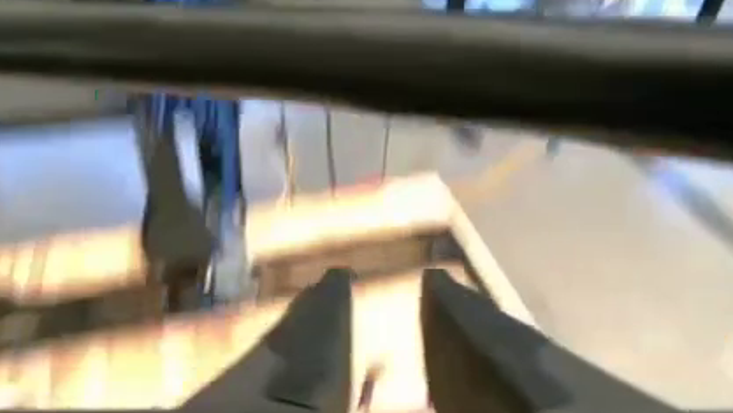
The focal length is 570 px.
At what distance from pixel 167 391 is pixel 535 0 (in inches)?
124.98

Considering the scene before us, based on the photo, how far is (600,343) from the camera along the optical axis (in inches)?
67.85

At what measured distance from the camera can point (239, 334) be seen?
27.58 inches

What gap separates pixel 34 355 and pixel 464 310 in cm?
72.8

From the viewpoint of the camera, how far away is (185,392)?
63.6cm

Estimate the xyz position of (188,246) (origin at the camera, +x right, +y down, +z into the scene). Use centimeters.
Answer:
(-20.2, 4.6, 63.4)

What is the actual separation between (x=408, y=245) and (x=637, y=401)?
757 mm

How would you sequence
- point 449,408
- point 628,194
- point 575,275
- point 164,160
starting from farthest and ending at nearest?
point 628,194 > point 575,275 > point 164,160 > point 449,408

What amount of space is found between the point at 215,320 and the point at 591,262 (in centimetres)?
157.6

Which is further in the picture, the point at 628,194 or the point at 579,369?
the point at 628,194

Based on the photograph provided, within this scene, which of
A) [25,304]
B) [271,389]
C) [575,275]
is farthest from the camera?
[575,275]

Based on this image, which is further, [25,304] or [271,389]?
[25,304]

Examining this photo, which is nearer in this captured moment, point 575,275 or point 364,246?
point 364,246

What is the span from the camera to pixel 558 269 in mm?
1941

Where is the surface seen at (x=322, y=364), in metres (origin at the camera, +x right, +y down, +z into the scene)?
(-0.005, 0.019, 0.068)

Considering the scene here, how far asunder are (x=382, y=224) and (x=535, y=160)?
67.20 inches

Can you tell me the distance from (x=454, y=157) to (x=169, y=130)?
6.300ft

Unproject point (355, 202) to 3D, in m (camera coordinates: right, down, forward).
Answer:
(-0.018, -0.006, 0.896)

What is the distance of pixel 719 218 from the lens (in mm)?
2179

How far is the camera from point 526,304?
1.816 meters

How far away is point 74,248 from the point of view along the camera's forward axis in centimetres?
79.6

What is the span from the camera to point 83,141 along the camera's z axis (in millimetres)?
2311

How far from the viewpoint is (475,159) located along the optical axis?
239.7cm
